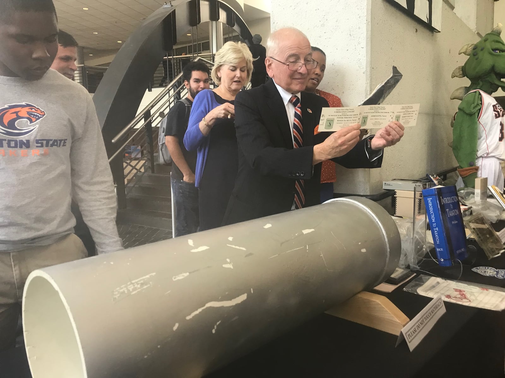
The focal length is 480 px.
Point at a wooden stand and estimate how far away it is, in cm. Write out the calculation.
Pixel: (371, 312)
Edge pixels: (330, 308), (409, 320)
Size in pixels = sqrt((409 - 330)^2 + (320 - 308)^2) = 80 px
Actual size: about 20.2 cm
Distance = focal length * actual size / size in pixels = 480 * 20.2 / 80 = 121.2 cm
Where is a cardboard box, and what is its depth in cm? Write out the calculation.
Pixel: (404, 185)
Edge pixels: (382, 184), (427, 185)
Size in pixels = sqrt((427 - 382)^2 + (185 - 184)^2) = 45 px
Actual size: about 20.6 cm
Distance = focal length * actual size / size in pixels = 480 * 20.6 / 45 = 219.7 cm
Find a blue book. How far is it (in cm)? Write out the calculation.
Pixel: (446, 224)
Edge pixels: (439, 186), (452, 263)
Size in pixels = sqrt((452 - 439)^2 + (263 - 186)^2) = 78 px
Actual size: about 26.6 cm
Distance = focal length * actual size / size in pixels = 480 * 26.6 / 78 = 163.7 cm
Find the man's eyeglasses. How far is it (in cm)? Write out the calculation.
Pixel: (298, 64)
Edge pixels: (268, 57), (317, 66)
Size in pixels = sqrt((317 - 268)^2 + (66 - 57)^2) = 50 px
Actual size: about 16.5 cm
Distance = focal length * actual size / size in pixels = 480 * 16.5 / 50 = 158.4 cm
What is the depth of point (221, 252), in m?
0.935
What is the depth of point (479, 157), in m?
2.966
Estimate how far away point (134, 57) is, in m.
1.302
